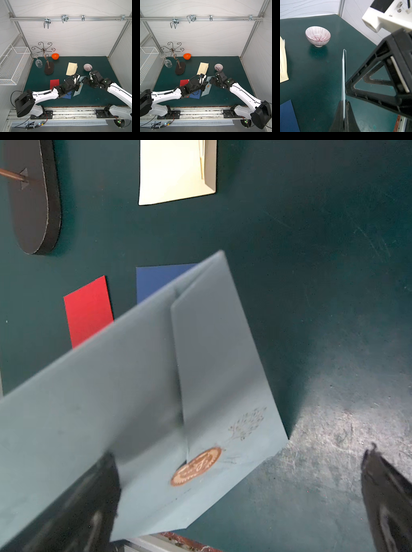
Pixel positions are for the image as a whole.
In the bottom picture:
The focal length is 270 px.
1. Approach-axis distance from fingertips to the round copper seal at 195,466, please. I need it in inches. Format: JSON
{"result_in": 1.6}
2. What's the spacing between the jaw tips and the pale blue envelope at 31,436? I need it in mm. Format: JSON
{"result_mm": 64}
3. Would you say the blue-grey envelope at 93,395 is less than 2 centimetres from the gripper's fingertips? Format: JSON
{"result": false}
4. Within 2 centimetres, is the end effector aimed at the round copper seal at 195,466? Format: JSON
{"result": false}
